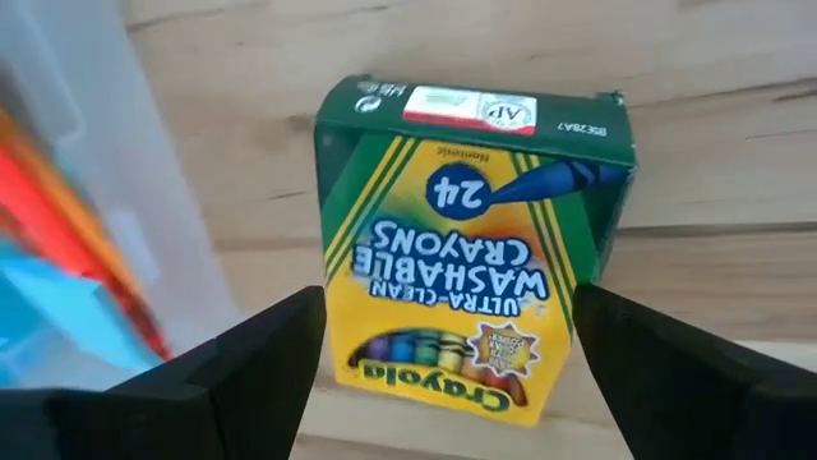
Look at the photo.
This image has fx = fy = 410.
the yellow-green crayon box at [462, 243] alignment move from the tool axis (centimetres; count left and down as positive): (0.0, -1.7)
